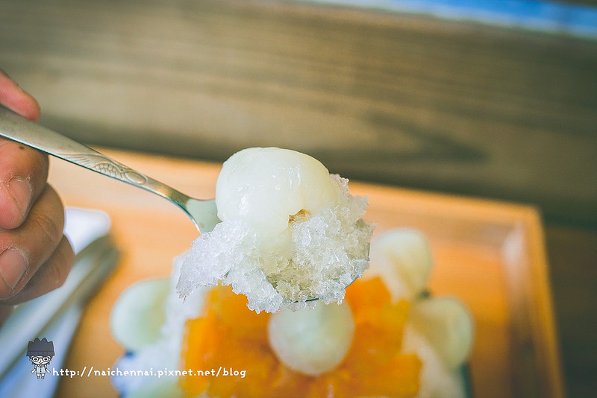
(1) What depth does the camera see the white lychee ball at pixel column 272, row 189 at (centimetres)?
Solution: Approx. 13 cm
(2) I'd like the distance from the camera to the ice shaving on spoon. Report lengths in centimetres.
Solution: Approx. 14 cm
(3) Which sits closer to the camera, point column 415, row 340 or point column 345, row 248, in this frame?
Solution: Point column 345, row 248
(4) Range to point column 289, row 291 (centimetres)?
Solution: Approx. 14 cm
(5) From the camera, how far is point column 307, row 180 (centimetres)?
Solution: Approx. 14 cm
